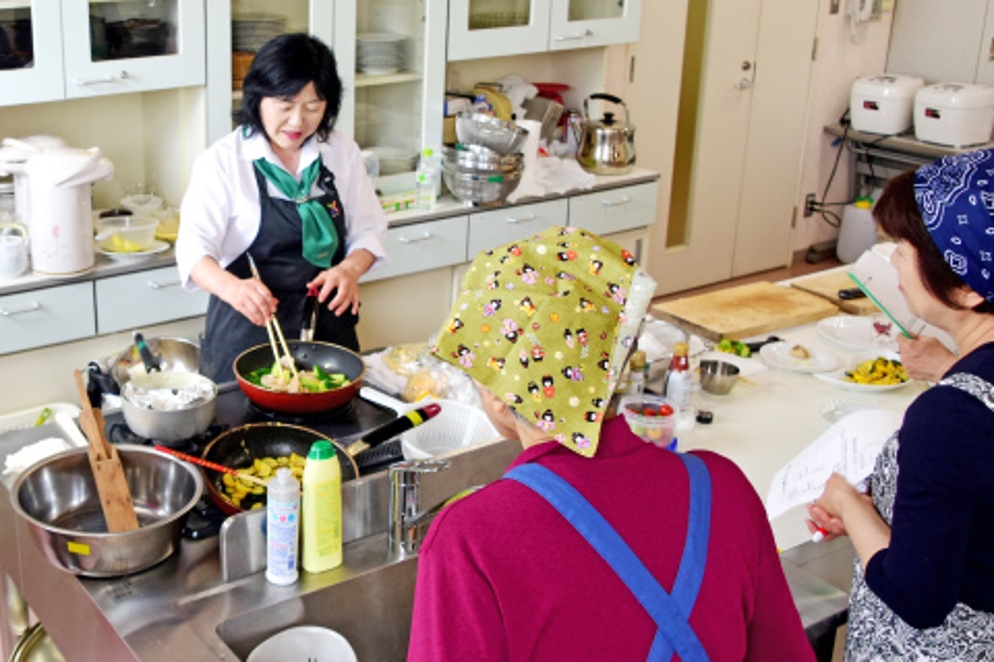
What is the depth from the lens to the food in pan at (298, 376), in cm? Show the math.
Edges: (248, 374), (349, 383)
Real size across the view ≈ 20.5 cm
Size in the image = √((349 − 248)² + (383 − 374)²) = 101 px
Focal length ≈ 1190 px
Depth = focal length × real size / size in the image = 1190 × 20.5 / 101 = 241.5 cm
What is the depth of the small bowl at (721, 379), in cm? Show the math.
Edges: (699, 374), (739, 374)
Real size across the view ≈ 10.0 cm
Size in the image = 739 − 699 = 40 px
Depth = focal length × real size / size in the image = 1190 × 10.0 / 40 = 297.5 cm
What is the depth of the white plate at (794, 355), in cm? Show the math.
Edges: (759, 350), (838, 365)
Real size across the view ≈ 21.0 cm
Size in the image = √((838 − 759)² + (365 − 350)²) = 80 px
Depth = focal length × real size / size in the image = 1190 × 21.0 / 80 = 312.4 cm
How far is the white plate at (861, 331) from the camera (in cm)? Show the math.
Edges: (815, 330), (896, 334)
Real size across the view ≈ 22.3 cm
Size in the image = √((896 − 815)² + (334 − 330)²) = 81 px
Depth = focal length × real size / size in the image = 1190 × 22.3 / 81 = 327.6 cm
